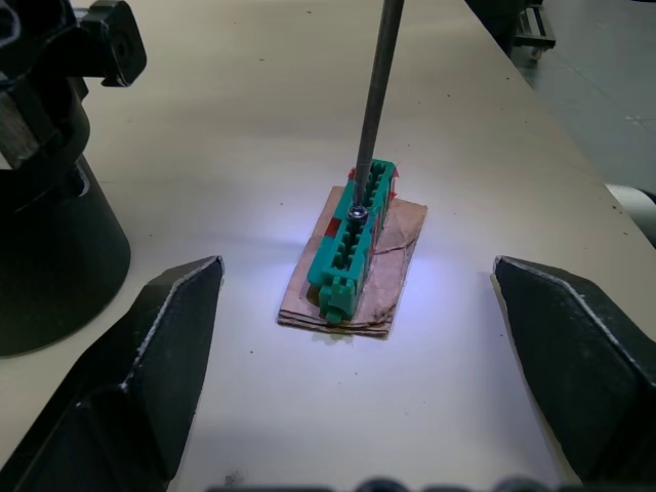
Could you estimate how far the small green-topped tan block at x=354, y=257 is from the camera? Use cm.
About 9.2 cm

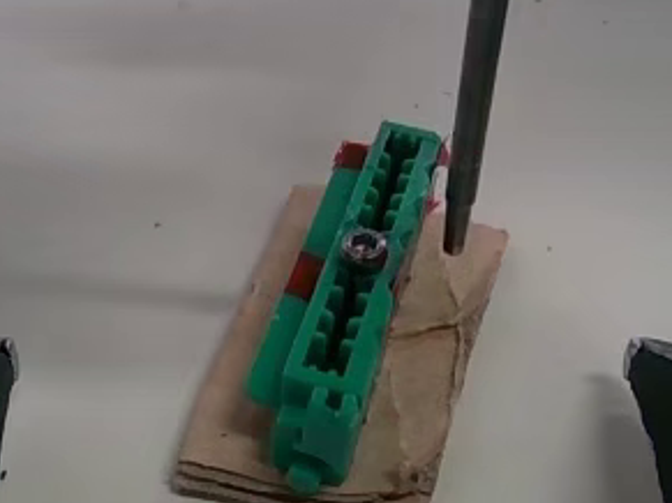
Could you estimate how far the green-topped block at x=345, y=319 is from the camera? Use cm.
About 10.3 cm

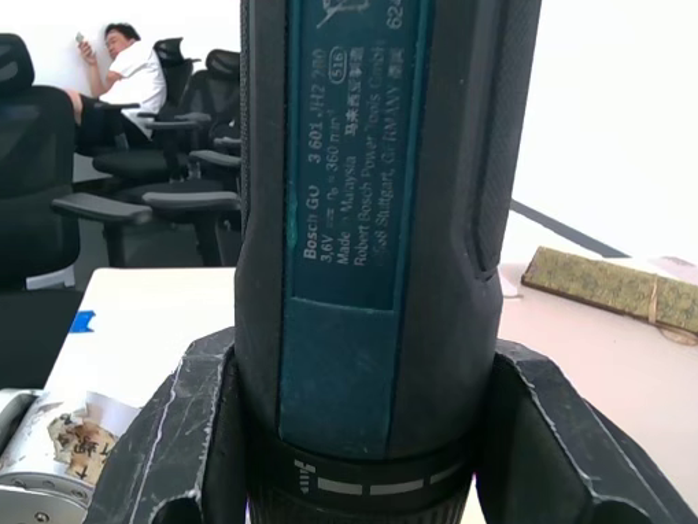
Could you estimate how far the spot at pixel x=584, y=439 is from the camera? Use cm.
About 6.2 cm

